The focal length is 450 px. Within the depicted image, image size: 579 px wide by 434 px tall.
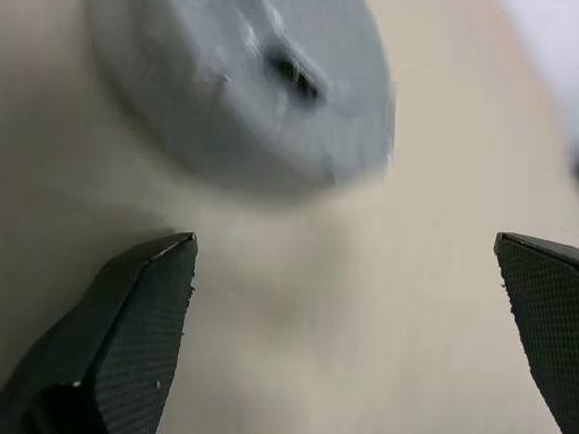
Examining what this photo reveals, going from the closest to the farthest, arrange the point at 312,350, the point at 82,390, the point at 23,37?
the point at 82,390 < the point at 23,37 < the point at 312,350

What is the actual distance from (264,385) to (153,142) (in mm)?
60

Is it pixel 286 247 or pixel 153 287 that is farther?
pixel 286 247

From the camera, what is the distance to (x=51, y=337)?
0.206ft

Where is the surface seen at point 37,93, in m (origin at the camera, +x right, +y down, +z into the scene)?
(-0.045, -0.022, 0.080)

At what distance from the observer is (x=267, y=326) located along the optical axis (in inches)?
4.38

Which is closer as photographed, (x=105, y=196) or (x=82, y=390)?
(x=82, y=390)

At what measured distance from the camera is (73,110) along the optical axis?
0.084 metres

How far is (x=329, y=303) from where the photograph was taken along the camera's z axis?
13.1 cm

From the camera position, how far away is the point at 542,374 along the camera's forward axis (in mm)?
82

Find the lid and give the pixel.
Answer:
(253, 49)

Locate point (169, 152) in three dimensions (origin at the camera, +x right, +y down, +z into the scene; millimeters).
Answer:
(-25, -14, 96)

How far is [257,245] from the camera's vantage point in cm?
11.4

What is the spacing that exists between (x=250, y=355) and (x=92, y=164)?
5.3 cm

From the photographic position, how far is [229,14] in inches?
3.15

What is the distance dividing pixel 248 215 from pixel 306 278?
2.7 cm

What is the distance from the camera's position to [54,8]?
85 millimetres

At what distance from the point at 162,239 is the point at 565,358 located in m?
0.074
